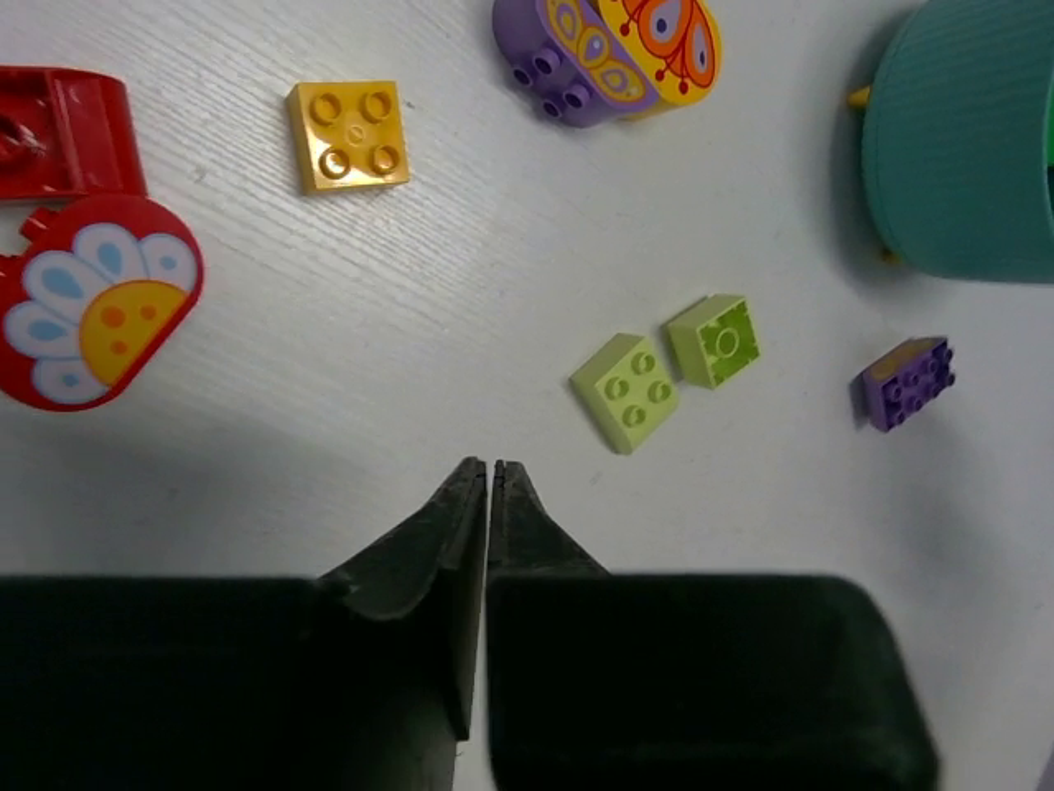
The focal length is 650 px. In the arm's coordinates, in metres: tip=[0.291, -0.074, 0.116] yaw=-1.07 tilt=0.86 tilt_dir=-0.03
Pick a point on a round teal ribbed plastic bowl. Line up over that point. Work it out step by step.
Round teal ribbed plastic bowl: at (960, 91)
Going straight down, the gripper lands at: (360, 404)
Offset right in the image ≈ 0.235 m
Offset up in the image ≈ 0.122 m
Image right, in the arm's axes = (cos(yaw), sin(yaw)) = (cos(-1.07), sin(-1.07)) = (0.480, -0.877)
Image up, in the arm's axes = (-sin(yaw), cos(yaw)) = (0.877, 0.480)
Move = offset right × image right + offset up × image up = 0.235 × (0.480, -0.877) + 0.122 × (0.877, 0.480) = (0.220, -0.148) m
Goal = tip + move = (0.291, -0.074) + (0.220, -0.148) = (0.511, -0.222) m
Distance to move = √(0.220² + (-0.148)²) = 0.265 m
Lined up before the move (within 0.02 m)? 0.265 ≥ 0.02, so no
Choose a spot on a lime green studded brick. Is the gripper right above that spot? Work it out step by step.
Lime green studded brick: at (623, 386)
Going straight down, the gripper lands at: (360, 404)
Offset right in the image ≈ 0.103 m
Offset up in the image ≈ 0.002 m
Image right, in the arm's axes = (cos(yaw), sin(yaw)) = (cos(-1.07), sin(-1.07)) = (0.480, -0.877)
Image up, in the arm's axes = (-sin(yaw), cos(yaw)) = (0.877, 0.480)
Move = offset right × image right + offset up × image up = 0.103 × (0.480, -0.877) + 0.002 × (0.877, 0.480) = (0.051, -0.089) m
Goal = tip + move = (0.291, -0.074) + (0.051, -0.089) = (0.342, -0.163) m
Distance to move = √(0.051² + (-0.089)²) = 0.103 m
Lined up (within 0.02 m)? 0.103 ≥ 0.02, so no
